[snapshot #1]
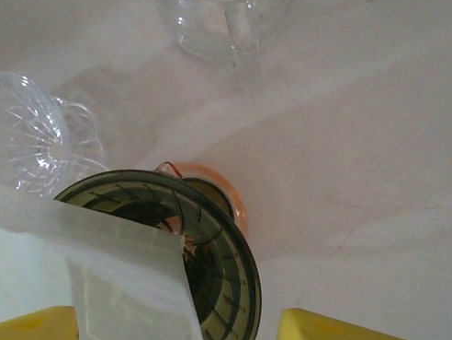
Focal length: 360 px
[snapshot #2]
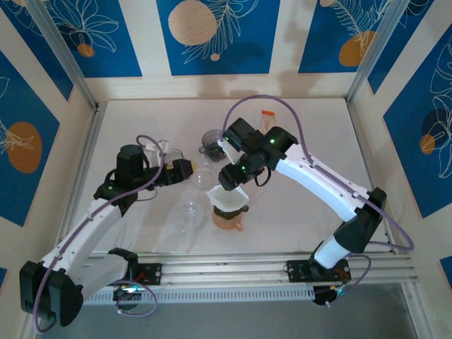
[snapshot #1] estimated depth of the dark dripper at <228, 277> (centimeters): 16.0
